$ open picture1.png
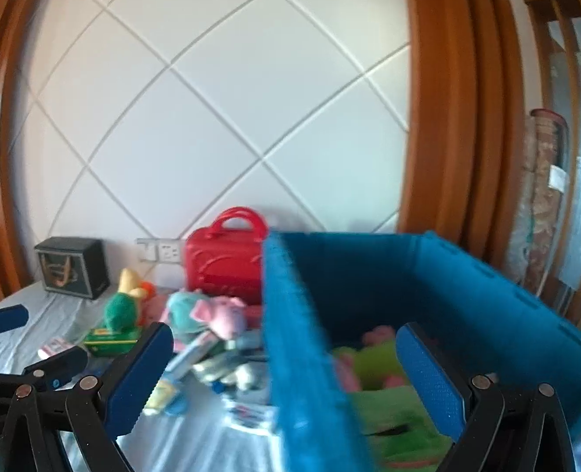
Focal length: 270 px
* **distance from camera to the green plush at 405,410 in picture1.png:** 25.7 cm
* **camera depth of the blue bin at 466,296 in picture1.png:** 44.9 cm
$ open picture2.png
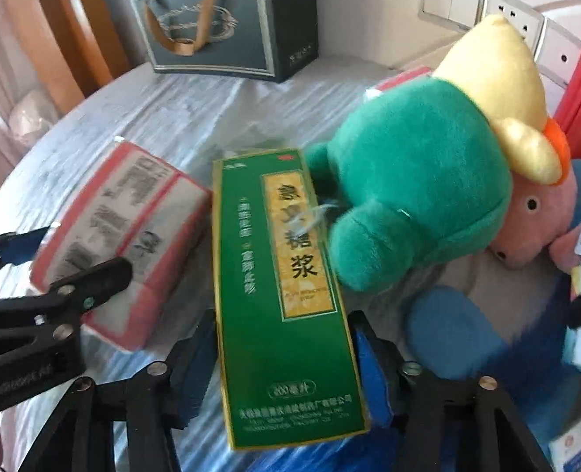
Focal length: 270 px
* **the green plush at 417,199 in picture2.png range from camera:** 10.2 cm
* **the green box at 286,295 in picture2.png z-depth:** 10.6 cm
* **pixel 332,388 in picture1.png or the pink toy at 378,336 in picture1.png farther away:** the pink toy at 378,336 in picture1.png
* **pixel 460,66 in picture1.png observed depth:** 56.9 cm
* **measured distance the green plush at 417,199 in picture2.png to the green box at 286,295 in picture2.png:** 6.6 cm
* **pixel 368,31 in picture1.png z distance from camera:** 65.0 cm
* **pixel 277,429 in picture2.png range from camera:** 8.0 cm
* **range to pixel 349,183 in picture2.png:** 12.8 cm
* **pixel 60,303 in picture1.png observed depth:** 63.2 cm
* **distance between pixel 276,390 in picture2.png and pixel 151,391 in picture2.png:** 4.5 cm
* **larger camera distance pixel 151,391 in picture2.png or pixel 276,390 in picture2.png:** pixel 276,390 in picture2.png
